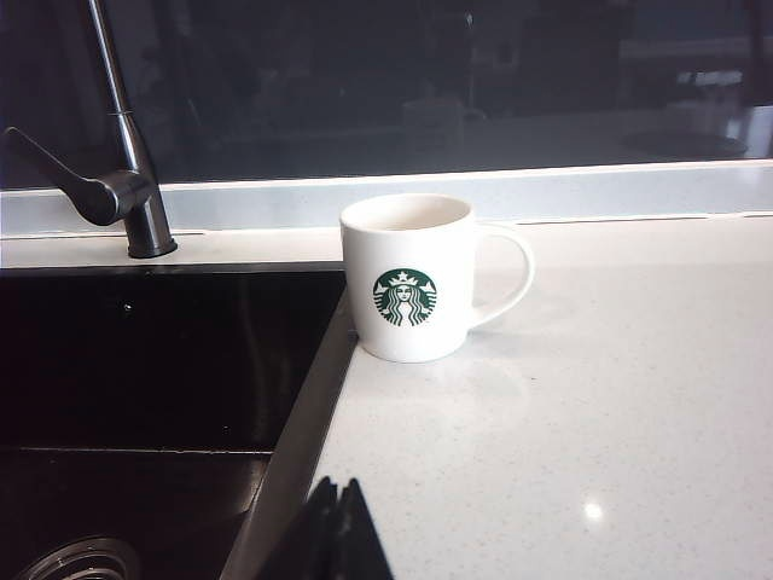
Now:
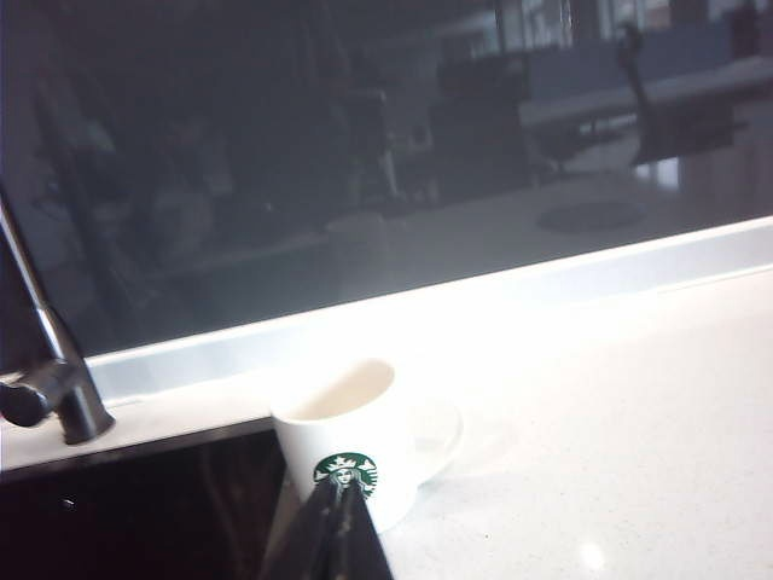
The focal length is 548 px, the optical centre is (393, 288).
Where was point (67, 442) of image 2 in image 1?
[130, 255]
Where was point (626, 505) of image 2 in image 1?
[682, 377]
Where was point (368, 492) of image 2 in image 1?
[424, 315]
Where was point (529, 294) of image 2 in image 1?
[608, 195]
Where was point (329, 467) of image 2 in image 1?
[391, 280]
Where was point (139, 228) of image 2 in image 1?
[225, 58]
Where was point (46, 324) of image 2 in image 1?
[125, 131]
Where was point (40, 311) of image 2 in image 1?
[120, 116]
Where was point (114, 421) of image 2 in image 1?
[176, 245]
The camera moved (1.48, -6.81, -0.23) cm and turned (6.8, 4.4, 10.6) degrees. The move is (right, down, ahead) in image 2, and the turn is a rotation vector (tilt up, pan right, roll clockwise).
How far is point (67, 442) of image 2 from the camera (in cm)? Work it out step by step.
Same point in image 1: (130, 255)
Lens distortion: small
With the camera's turn undone = (130, 255) rotated by (-6.8, -4.4, -10.6) degrees = (79, 375)
Parallax in y = 375 - 442 = -67 px
Pixels from centre = 375 - 288 = 87 px
Depth = (focal length * move down - pixels from centre * move ahead) / parallax = (548 * (-6.81) - 87 * (-0.23)) / (-67) = (-3731.88 - (-20.01)) / (-67) = -3711.87 / (-67) = 55.4 cm
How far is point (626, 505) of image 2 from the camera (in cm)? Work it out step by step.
Same point in image 1: (682, 377)
Lens distortion: small
With the camera's turn undone = (682, 377) rotated by (-6.8, -4.4, -10.6) degrees = (653, 390)
Parallax in y = 390 - 505 = -115 px
Pixels from centre = 390 - 288 = 102 px
Depth = (focal length * move down - pixels from centre * move ahead) / parallax = (548 * (-6.81) - 102 * (-0.23)) / (-115) = (-3731.88 - (-23.46)) / (-115) = -3708.42 / (-115) = 32.2 cm
